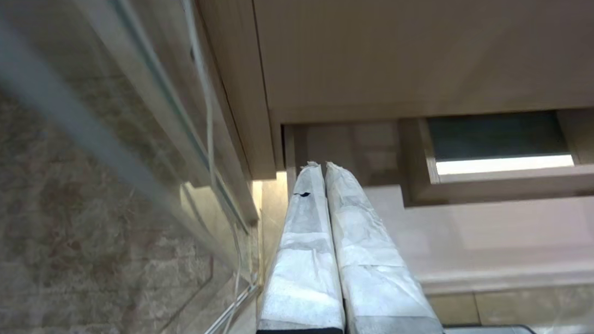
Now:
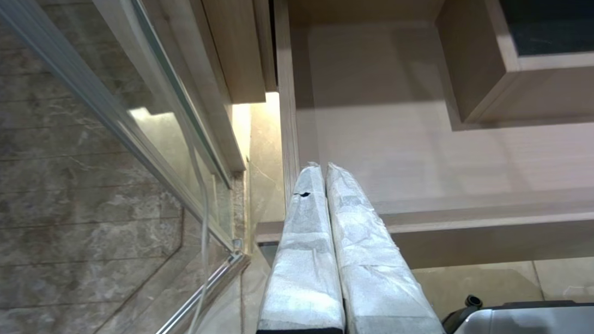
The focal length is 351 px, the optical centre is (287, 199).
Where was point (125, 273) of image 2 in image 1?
[170, 297]
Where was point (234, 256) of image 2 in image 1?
[252, 286]
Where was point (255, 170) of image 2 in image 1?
[266, 217]
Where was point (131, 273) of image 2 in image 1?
[175, 297]
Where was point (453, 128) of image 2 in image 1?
[405, 206]
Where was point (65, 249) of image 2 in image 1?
[125, 279]
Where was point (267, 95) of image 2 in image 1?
[277, 173]
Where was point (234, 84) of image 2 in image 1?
[253, 167]
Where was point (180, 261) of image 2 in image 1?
[211, 288]
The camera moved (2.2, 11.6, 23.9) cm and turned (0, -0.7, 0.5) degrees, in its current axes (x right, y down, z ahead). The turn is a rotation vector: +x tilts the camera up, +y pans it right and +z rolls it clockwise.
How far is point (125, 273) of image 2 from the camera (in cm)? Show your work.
Same point in image 1: (170, 297)
Lens distortion: small
With the camera's turn undone = (170, 297) rotated by (0, 0.7, -0.5) degrees = (176, 298)
Parallax in x = 176 − 125 = 51 px
Pixels from centre = 176 − 287 = -111 px
Depth = (focal length × move right − pixels from centre × move ahead) / parallax = (351 × 2.2 − (-111) × 23.9) / 51 = (772.2 − (-2652.9)) / 51 = 3425.1 / 51 = 67.2 cm
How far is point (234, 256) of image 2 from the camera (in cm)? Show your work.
Same point in image 1: (252, 286)
Lens distortion: small
With the camera's turn undone = (252, 286) rotated by (0, 0.7, -0.5) degrees = (257, 286)
Parallax in y = 286 − 256 = 30 px
Pixels from centre = 286 − 199 = 87 px
Depth = (focal length × move down − pixels from centre × move ahead) / parallax = (351 × 11.6 − 87 × 23.9) / 30 = (4071.6 − 2079.3) / 30 = 1992.3 / 30 = 66.4 cm
